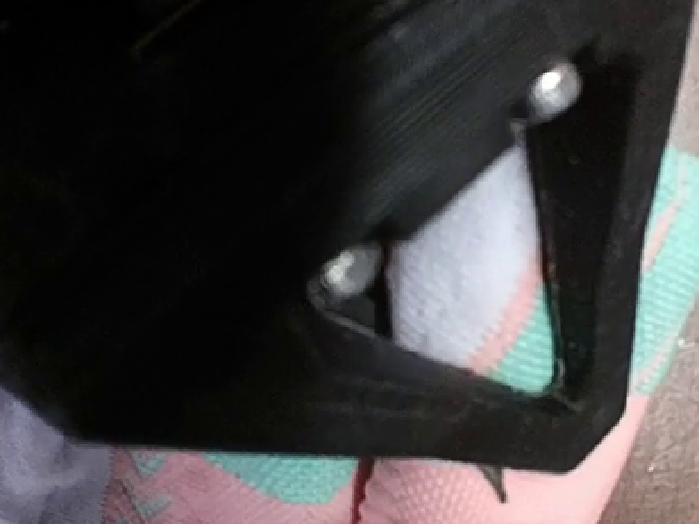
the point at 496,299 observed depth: 6.7 cm
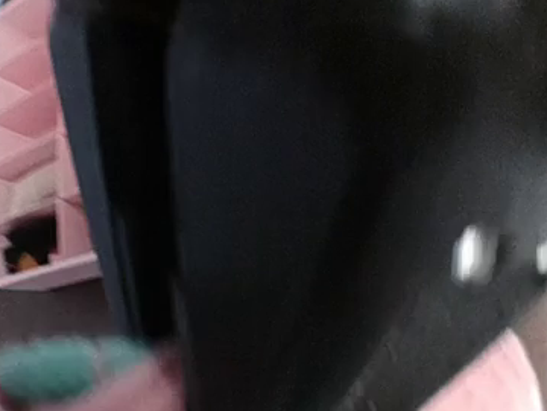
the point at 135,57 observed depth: 5.7 cm
